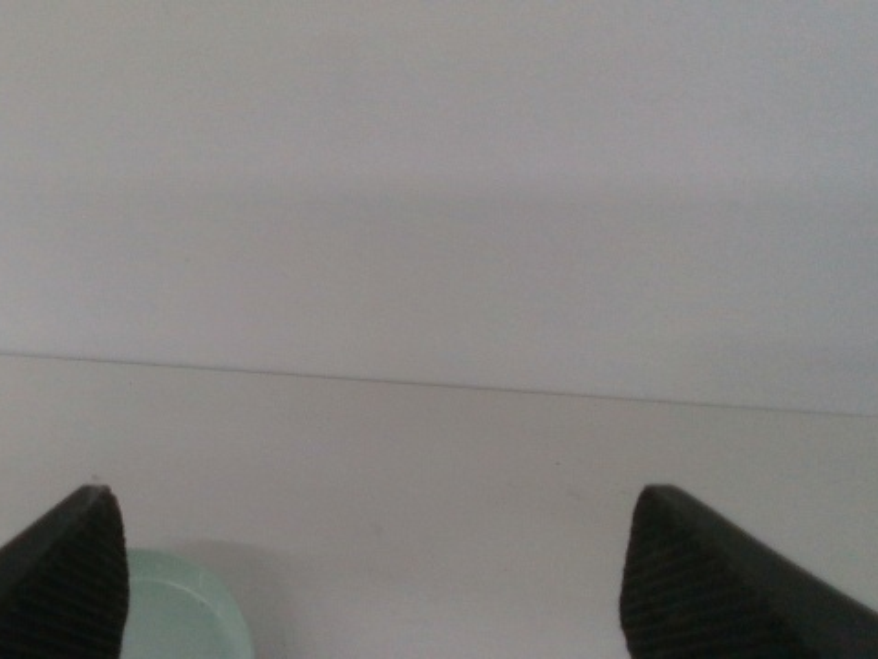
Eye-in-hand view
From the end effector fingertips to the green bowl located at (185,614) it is 41.9 cm.
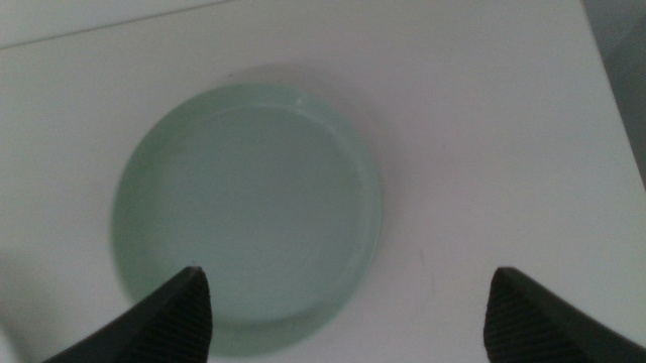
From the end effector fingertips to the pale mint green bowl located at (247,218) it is 20.5 cm.
